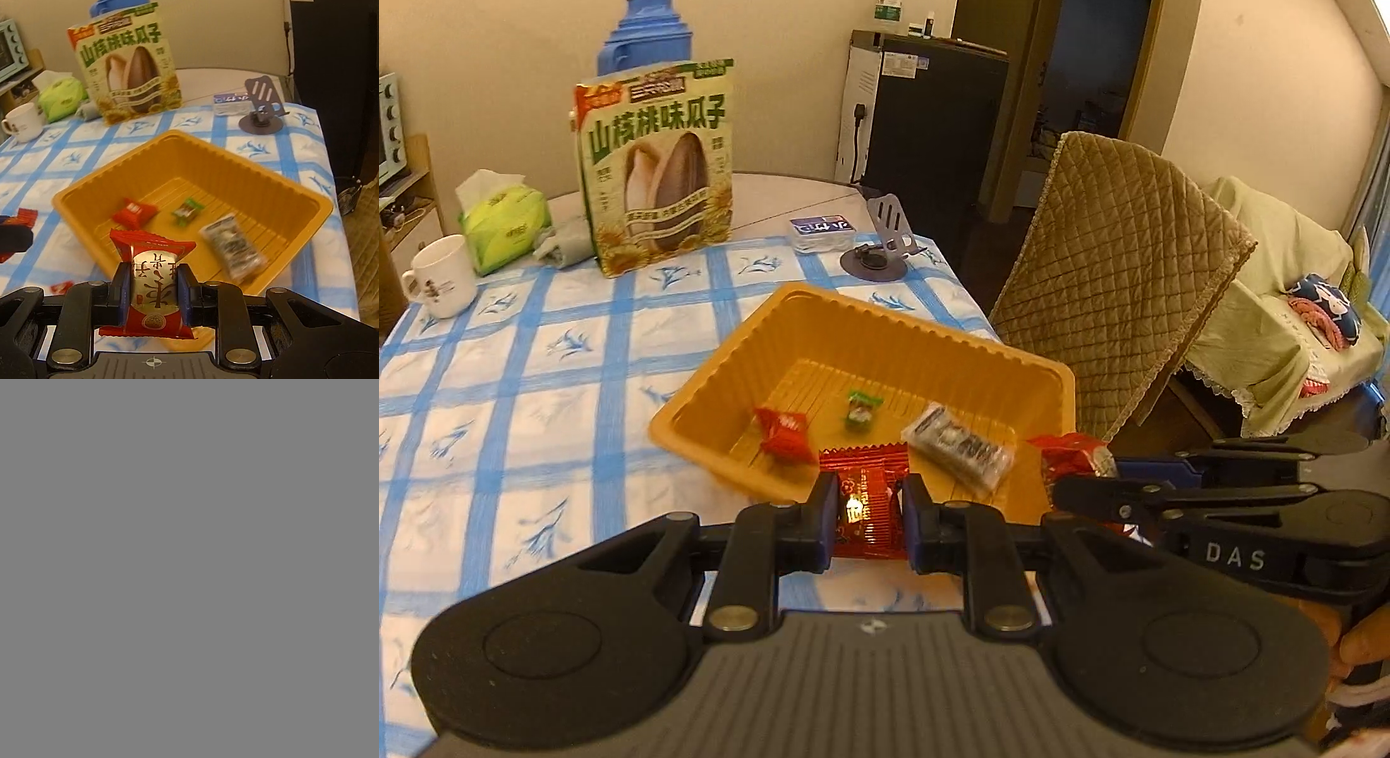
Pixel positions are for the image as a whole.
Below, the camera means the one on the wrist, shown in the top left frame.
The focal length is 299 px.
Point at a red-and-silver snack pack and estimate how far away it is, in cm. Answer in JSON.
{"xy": [154, 282], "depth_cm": 12.7}
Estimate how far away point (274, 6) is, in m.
0.94
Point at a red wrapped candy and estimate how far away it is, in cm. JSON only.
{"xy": [134, 213], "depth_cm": 38.4}
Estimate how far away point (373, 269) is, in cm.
57.2
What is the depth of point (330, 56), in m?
0.74
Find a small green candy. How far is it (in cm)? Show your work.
Location: (187, 209)
Opposite edges: (176, 221), (197, 202)
Size in pixels = sqrt((197 - 176)**2 + (221 - 202)**2) = 28 px
True size ~ 3.8 cm
Depth = focal length * true size / size in pixels = 299 * 3.8 / 28 = 40.6 cm
